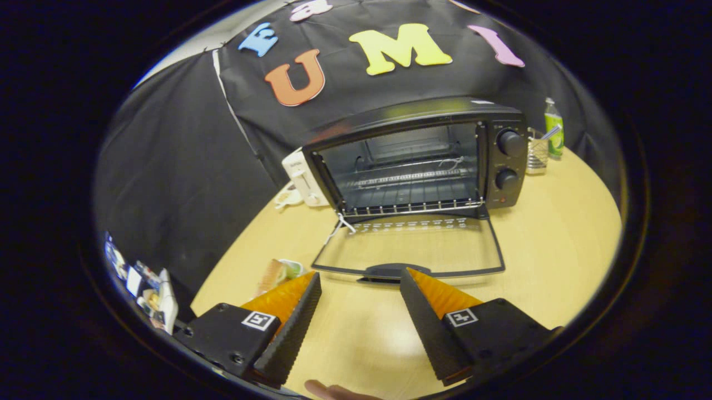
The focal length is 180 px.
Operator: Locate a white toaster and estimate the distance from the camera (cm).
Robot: [300, 178], 42.2 centimeters
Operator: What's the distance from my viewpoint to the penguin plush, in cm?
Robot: Not visible
